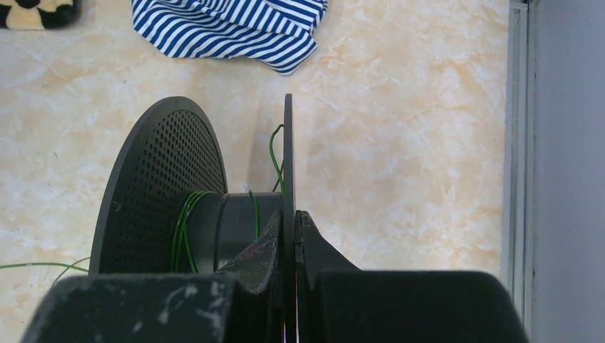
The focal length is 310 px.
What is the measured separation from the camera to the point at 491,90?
0.395 m

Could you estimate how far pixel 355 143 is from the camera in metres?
0.369

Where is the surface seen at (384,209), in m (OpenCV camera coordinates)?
(0.095, 0.041, 0.361)

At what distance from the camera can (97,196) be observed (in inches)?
13.24

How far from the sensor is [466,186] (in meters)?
0.373

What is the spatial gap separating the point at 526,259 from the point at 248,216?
41.9 cm

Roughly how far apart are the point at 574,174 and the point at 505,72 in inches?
6.05

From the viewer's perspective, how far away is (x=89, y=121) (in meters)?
0.347

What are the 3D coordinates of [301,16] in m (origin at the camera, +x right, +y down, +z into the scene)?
(-0.001, -0.177, 0.345)

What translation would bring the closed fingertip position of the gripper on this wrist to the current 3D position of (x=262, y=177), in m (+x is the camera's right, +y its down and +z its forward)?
(-0.042, -0.016, 0.205)

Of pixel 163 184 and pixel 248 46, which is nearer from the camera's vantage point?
pixel 163 184

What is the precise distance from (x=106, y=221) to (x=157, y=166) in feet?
0.136

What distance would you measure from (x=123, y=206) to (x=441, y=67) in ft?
1.312

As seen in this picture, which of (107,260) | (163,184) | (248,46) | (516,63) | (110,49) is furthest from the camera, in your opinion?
(516,63)

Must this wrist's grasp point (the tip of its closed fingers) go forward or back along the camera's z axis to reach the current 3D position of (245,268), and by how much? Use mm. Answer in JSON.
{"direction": "back", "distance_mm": 69}

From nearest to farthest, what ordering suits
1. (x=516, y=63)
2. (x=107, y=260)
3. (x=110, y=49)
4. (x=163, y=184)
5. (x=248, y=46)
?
(x=107, y=260) → (x=163, y=184) → (x=248, y=46) → (x=110, y=49) → (x=516, y=63)

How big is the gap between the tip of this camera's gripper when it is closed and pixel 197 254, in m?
0.054

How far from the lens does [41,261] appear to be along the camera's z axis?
322 mm

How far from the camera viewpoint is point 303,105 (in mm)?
371

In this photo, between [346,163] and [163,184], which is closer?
[163,184]

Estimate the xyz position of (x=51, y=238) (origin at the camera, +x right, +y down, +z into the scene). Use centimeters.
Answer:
(-26.9, 6.9, 32.6)

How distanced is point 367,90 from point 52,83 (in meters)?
0.369

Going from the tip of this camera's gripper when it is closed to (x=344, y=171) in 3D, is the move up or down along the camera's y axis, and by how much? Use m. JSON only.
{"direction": "up", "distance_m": 0.023}

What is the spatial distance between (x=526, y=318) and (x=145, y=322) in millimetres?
510

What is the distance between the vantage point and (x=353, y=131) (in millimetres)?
371

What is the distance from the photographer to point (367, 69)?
385 millimetres

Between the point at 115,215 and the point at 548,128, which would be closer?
the point at 115,215
